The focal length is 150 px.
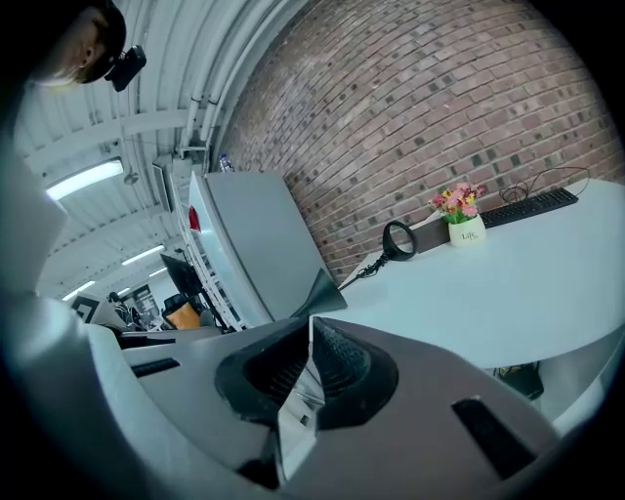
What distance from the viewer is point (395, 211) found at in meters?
0.638

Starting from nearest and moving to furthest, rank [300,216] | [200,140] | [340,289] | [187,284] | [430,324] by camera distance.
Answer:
[430,324]
[340,289]
[300,216]
[200,140]
[187,284]

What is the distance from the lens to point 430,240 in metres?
0.451

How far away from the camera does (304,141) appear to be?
780mm

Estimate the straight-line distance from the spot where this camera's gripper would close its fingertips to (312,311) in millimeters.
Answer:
384

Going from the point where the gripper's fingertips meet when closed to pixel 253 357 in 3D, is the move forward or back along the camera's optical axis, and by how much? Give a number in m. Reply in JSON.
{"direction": "back", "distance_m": 0.049}

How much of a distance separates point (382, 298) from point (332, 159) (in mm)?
716

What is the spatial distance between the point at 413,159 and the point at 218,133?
79.37 inches

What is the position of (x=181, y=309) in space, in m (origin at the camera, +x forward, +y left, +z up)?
(1.516, 1.771, -0.832)

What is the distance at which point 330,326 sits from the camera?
9.2 centimetres

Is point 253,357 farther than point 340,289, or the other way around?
point 340,289

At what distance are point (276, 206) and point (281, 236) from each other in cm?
18.4

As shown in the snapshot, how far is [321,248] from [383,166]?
24.74 inches

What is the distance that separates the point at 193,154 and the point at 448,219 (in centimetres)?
241.9

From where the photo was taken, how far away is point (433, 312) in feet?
0.751

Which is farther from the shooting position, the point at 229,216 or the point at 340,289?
the point at 229,216

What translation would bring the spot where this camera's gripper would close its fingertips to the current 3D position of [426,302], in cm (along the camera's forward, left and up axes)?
(15.6, -25.2, -6.6)

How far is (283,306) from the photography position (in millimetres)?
685

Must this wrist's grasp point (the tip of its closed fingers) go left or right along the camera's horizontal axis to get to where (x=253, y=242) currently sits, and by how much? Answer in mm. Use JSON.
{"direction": "left", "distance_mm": 273}

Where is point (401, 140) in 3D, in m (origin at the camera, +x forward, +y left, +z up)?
(0.493, -0.381, 0.459)

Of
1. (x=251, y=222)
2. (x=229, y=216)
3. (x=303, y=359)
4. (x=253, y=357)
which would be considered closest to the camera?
(x=253, y=357)

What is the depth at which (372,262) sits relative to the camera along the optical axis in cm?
66.0

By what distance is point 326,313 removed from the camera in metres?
0.429

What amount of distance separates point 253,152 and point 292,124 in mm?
500

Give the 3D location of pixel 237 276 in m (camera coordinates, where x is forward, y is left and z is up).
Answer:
(0.590, 0.322, -0.127)

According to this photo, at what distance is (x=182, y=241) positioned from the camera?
2978 mm

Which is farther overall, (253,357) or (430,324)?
(430,324)
